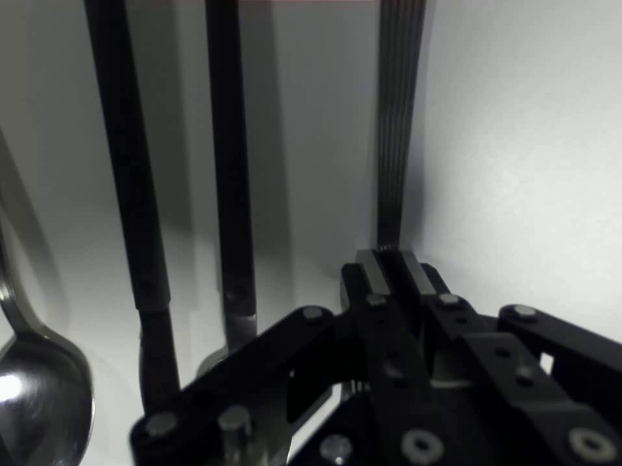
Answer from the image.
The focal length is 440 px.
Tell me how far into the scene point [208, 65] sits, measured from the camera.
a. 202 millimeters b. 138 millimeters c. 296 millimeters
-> b
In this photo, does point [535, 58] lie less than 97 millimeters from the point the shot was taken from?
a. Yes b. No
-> b
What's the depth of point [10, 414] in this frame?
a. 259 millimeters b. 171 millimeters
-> b
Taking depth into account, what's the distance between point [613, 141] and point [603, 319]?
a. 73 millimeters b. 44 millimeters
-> a
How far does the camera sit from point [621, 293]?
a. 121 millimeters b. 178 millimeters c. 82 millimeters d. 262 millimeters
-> b
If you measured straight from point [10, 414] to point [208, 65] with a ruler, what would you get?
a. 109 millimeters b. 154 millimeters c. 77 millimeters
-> b
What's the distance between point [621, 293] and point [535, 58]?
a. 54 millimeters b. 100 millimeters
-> b
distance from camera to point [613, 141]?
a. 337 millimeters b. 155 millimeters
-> b
